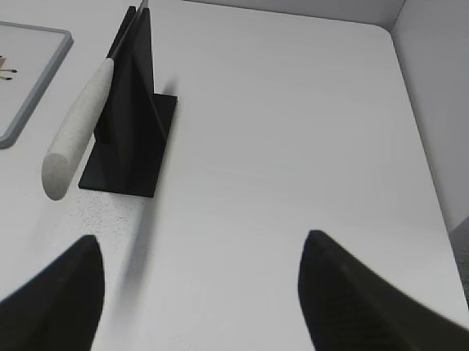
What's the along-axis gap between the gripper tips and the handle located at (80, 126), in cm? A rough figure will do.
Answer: 17 centimetres
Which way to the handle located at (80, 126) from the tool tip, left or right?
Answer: Left
